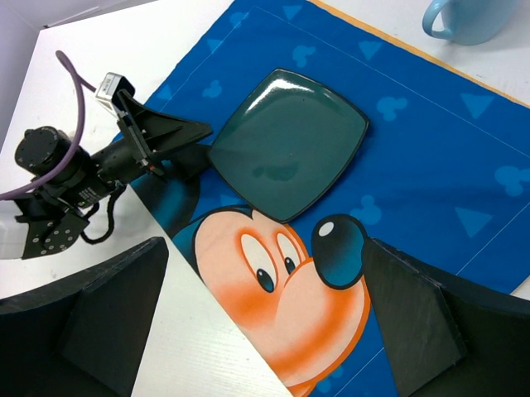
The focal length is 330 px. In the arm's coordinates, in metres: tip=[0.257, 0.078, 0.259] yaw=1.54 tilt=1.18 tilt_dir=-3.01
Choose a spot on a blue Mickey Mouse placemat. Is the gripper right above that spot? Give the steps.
Blue Mickey Mouse placemat: at (435, 184)
Going straight down, the gripper lands at: (346, 274)
Error right in the image ≈ 0.105 m
Error up in the image ≈ 0.096 m
Image right, in the arm's axes = (cos(yaw), sin(yaw)) = (cos(1.54), sin(1.54)) = (0.031, 1.000)
Image up, in the arm's axes = (-sin(yaw), cos(yaw)) = (-1.000, 0.031)
Move = error right * image right + error up * image up = 0.105 * (0.031, 1.000) + 0.096 * (-1.000, 0.031) = (-0.093, 0.108) m
Target = tip + move = (0.257, 0.078) + (-0.093, 0.108) = (0.164, 0.186) m
Distance to move = sqrt((-0.093)^2 + 0.108^2) = 0.143 m
Lined up (within 0.02 m)? 0.143 >= 0.02, so no
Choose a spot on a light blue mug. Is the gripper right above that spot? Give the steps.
Light blue mug: at (472, 21)
Going straight down, the gripper lands at: (346, 274)
Error right in the image ≈ 0.162 m
Error up in the image ≈ 0.261 m
Image right, in the arm's axes = (cos(yaw), sin(yaw)) = (cos(1.54), sin(1.54)) = (0.031, 1.000)
Image up, in the arm's axes = (-sin(yaw), cos(yaw)) = (-1.000, 0.031)
Move = error right * image right + error up * image up = 0.162 * (0.031, 1.000) + 0.261 * (-1.000, 0.031) = (-0.256, 0.170) m
Target = tip + move = (0.257, 0.078) + (-0.256, 0.170) = (0.001, 0.248) m
Distance to move = sqrt((-0.256)^2 + 0.170^2) = 0.307 m
Lined up (within 0.02 m)? 0.307 >= 0.02, so no
